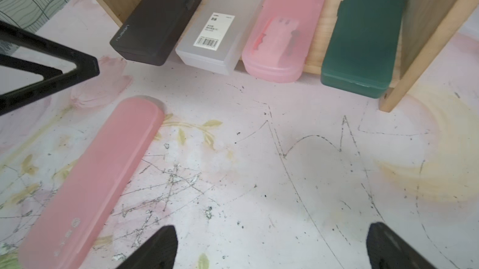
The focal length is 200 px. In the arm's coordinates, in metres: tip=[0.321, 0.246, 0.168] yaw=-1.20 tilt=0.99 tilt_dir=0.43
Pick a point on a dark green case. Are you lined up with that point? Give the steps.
Dark green case: pixel (358, 62)
Going straight down, the gripper lands at: (282, 241)
Offset right in the picture ≈ 0.086 m
Offset up in the picture ≈ 0.150 m
Picture right, in the arm's axes = (cos(yaw), sin(yaw)) = (cos(-1.20), sin(-1.20)) = (0.362, -0.932)
Picture up, in the arm's axes = (-sin(yaw), cos(yaw)) = (0.932, 0.362)
Move = offset right · picture right + offset up · picture up = 0.086 · (0.362, -0.932) + 0.150 · (0.932, 0.362) = (0.171, -0.026) m
Goal = tip + move = (0.321, 0.246) + (0.171, -0.026) = (0.492, 0.220) m
Distance to move = √(0.171² + (-0.026)²) = 0.173 m
Lined up (within 0.02 m)? 0.173 ≥ 0.02, so no
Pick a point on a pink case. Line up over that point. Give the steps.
Pink case: pixel (58, 241)
Going straight down, the gripper lands at: (282, 241)
Offset right in the picture ≈ -0.255 m
Offset up in the picture ≈ -0.003 m
Picture right, in the arm's axes = (cos(yaw), sin(yaw)) = (cos(-1.20), sin(-1.20)) = (0.362, -0.932)
Picture up, in the arm's axes = (-sin(yaw), cos(yaw)) = (0.932, 0.362)
Move = offset right · picture right + offset up · picture up = -0.255 · (0.362, -0.932) + (-0.003) · (0.932, 0.362) = (-0.095, 0.237) m
Goal = tip + move = (0.321, 0.246) + (-0.095, 0.237) = (0.226, 0.483) m
Distance to move = √((-0.095)² + 0.237²) = 0.255 m
Already lined up (within 0.02 m)? 0.255 ≥ 0.02, so no
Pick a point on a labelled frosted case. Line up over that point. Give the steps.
Labelled frosted case: pixel (208, 49)
Going straight down, the gripper lands at: (282, 241)
Offset right in the picture ≈ -0.078 m
Offset up in the picture ≈ 0.182 m
Picture right, in the arm's axes = (cos(yaw), sin(yaw)) = (cos(-1.20), sin(-1.20)) = (0.362, -0.932)
Picture up, in the arm's axes = (-sin(yaw), cos(yaw)) = (0.932, 0.362)
Move = offset right · picture right + offset up · picture up = -0.078 · (0.362, -0.932) + 0.182 · (0.932, 0.362) = (0.141, 0.139) m
Goal = tip + move = (0.321, 0.246) + (0.141, 0.139) = (0.462, 0.385) m
Distance to move = √(0.141² + 0.139²) = 0.198 m
Already lined up (within 0.02 m)? 0.198 ≥ 0.02, so no
